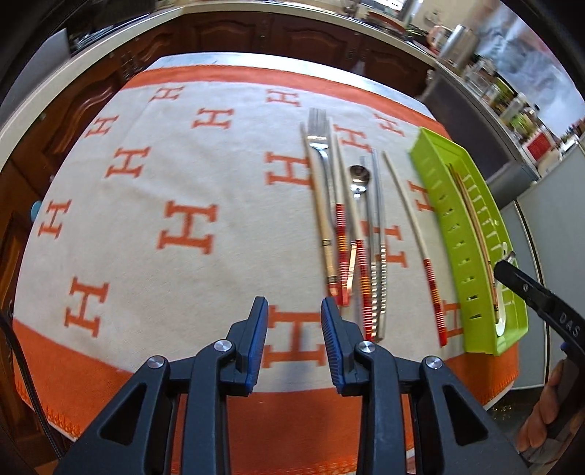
- distance camera to the lone red-striped chopstick seen at (430,275): 193 millimeters.
- pixel (202,100) range from camera: 237 millimeters.
- the lone red-striped chopstick seen at (430,275) distance from pixel (305,387): 158 millimeters.
- camera depth of the tray seen at (439,190): 226 millimeters.
- the fork seen at (318,135) vs the orange-and-cream cloth seen at (183,205) farther: The fork.
- distance camera to pixel (219,65): 291 millimeters.
- the small spoon seen at (359,175) range from camera: 216 millimeters.
- pixel (254,213) distance to camera: 184 millimeters.
